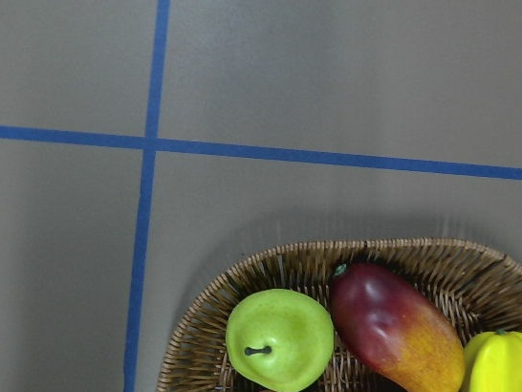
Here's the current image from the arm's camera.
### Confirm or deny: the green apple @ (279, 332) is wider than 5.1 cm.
Yes

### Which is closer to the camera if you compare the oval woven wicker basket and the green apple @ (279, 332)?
The green apple

